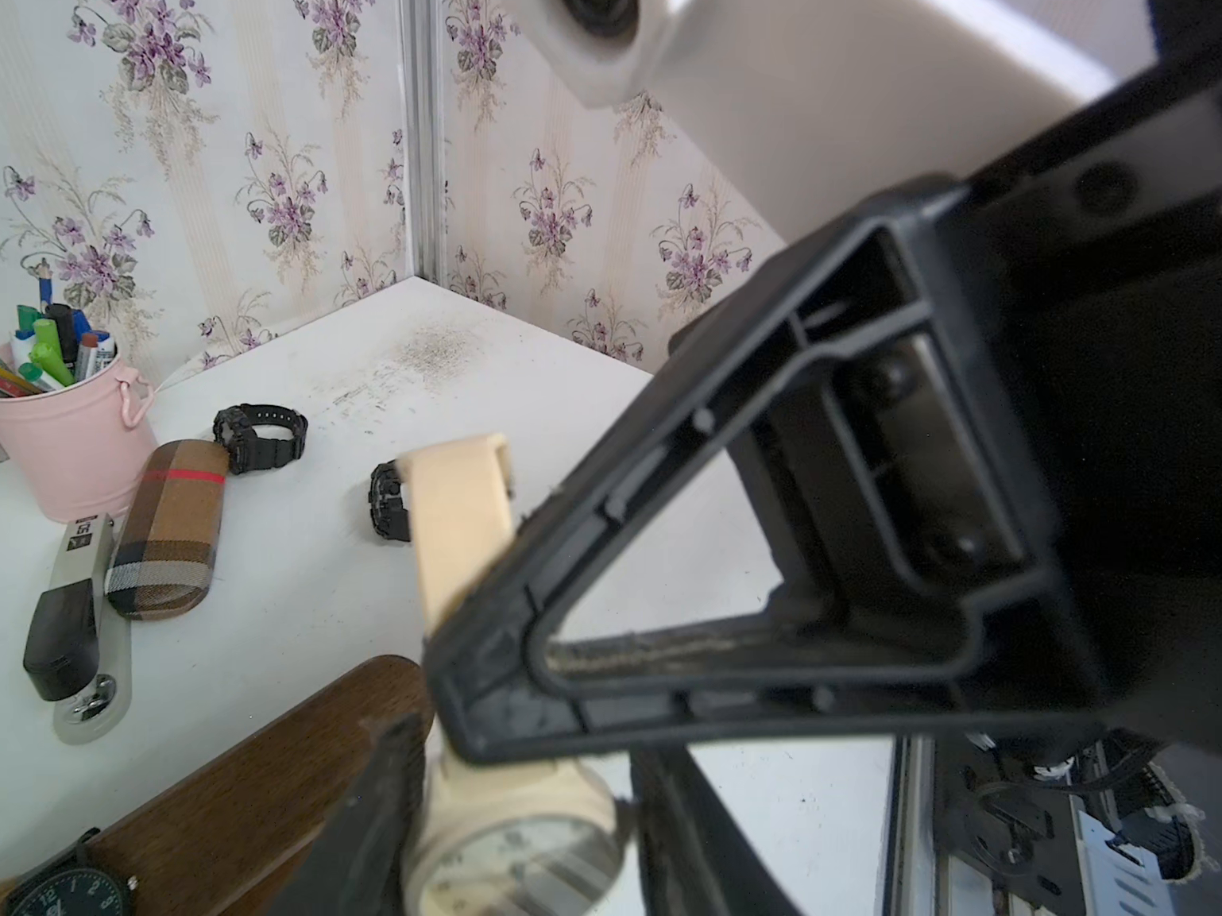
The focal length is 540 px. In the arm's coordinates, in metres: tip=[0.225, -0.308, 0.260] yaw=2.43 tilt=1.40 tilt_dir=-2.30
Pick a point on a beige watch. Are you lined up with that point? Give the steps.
Beige watch: at (517, 841)
Going straight down, the gripper lands at: (532, 735)
Gap right in the picture ≈ -0.004 m
Gap up in the picture ≈ -0.019 m
Picture right, in the arm's axes = (cos(yaw), sin(yaw)) = (cos(2.43), sin(2.43)) = (-0.757, 0.653)
Picture up, in the arm's axes = (-sin(yaw), cos(yaw)) = (-0.653, -0.757)
Move = gap right × picture right + gap up × picture up = -0.004 × (-0.757, 0.653) + (-0.019) × (-0.653, -0.757) = (0.015, 0.012) m
Goal = tip + move = (0.225, -0.308) + (0.015, 0.012) = (0.240, -0.296) m
Distance to move = √(0.015² + 0.012²) = 0.019 m
Lined up (within 0.02 m)? 0.019 < 0.02, so yes
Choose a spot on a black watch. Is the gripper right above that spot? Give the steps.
Black watch: at (252, 450)
Going straight down, the gripper lands at: (532, 735)
Gap right in the picture ≈ -0.228 m
Gap up in the picture ≈ 0.316 m
Picture right, in the arm's axes = (cos(yaw), sin(yaw)) = (cos(2.43), sin(2.43)) = (-0.757, 0.653)
Picture up, in the arm's axes = (-sin(yaw), cos(yaw)) = (-0.653, -0.757)
Move = gap right × picture right + gap up × picture up = -0.228 × (-0.757, 0.653) + 0.316 × (-0.653, -0.757) = (-0.034, -0.388) m
Goal = tip + move = (0.225, -0.308) + (-0.034, -0.388) = (0.191, -0.696) m
Distance to move = √((-0.034)² + (-0.388)²) = 0.389 m
Lined up (within 0.02 m)? 0.389 ≥ 0.02, so no
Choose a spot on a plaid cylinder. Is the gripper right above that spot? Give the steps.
Plaid cylinder: at (162, 563)
Going straight down, the gripper lands at: (532, 735)
Gap right in the picture ≈ -0.241 m
Gap up in the picture ≈ 0.200 m
Picture right, in the arm's axes = (cos(yaw), sin(yaw)) = (cos(2.43), sin(2.43)) = (-0.757, 0.653)
Picture up, in the arm's axes = (-sin(yaw), cos(yaw)) = (-0.653, -0.757)
Move = gap right × picture right + gap up × picture up = -0.241 × (-0.757, 0.653) + 0.200 × (-0.653, -0.757) = (0.052, -0.309) m
Goal = tip + move = (0.225, -0.308) + (0.052, -0.309) = (0.277, -0.617) m
Distance to move = √(0.052² + (-0.309)²) = 0.313 m
Lined up (within 0.02 m)? 0.313 ≥ 0.02, so no
